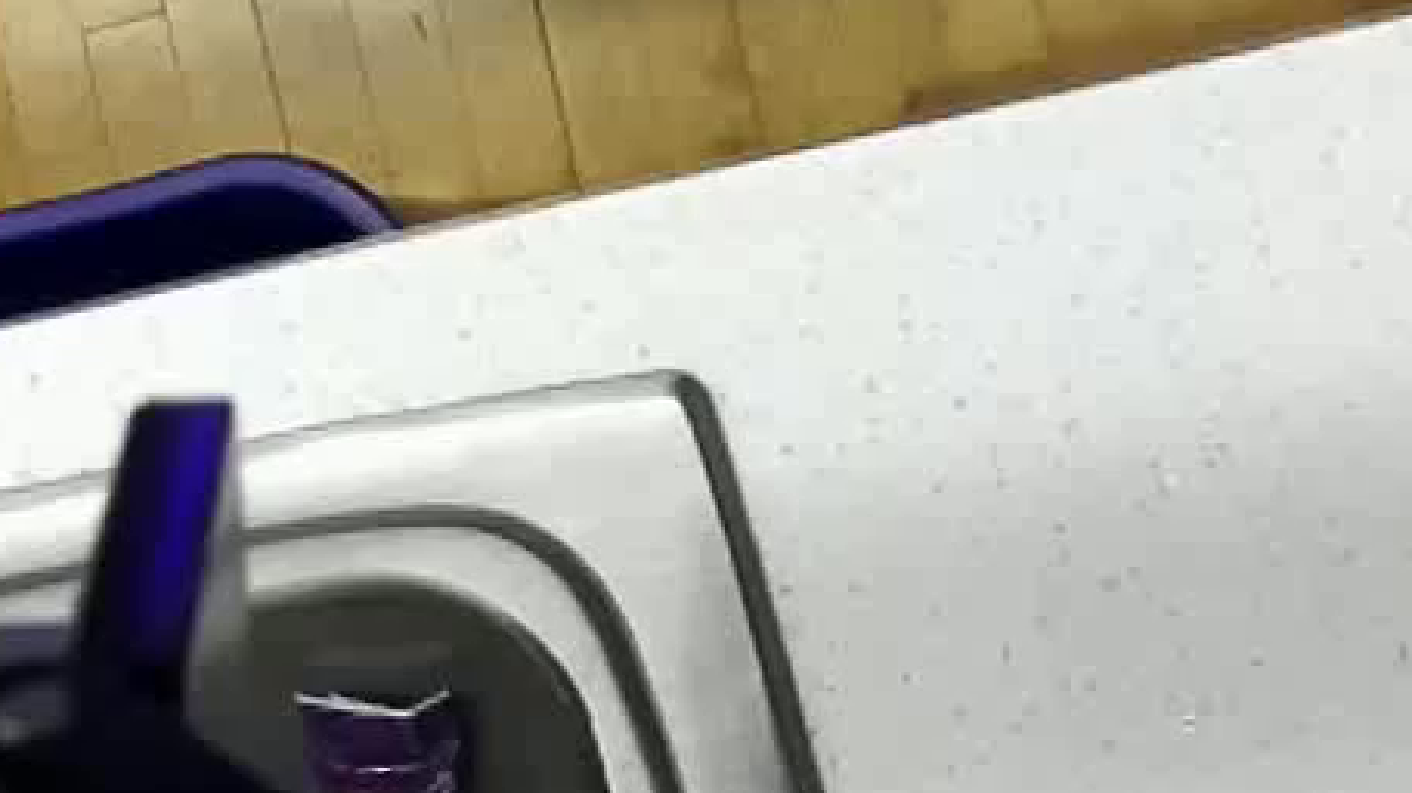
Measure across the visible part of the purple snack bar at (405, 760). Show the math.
Real size ≈ 4.7 cm
Endpoints: (308, 760), (462, 760)
Size in pixels = 462 − 308 = 154 px
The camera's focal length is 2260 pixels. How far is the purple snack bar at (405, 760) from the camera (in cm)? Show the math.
Depth = focal length × real size / size in pixels = 2260 × 4.7 / 154 = 69.0 cm
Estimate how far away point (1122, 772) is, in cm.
51.2
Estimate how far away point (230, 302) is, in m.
0.545
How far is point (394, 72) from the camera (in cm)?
142.0
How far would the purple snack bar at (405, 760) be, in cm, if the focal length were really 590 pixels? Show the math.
Depth = focal length × real size / size in pixels = 590 × 4.7 / 154 = 18.0 cm
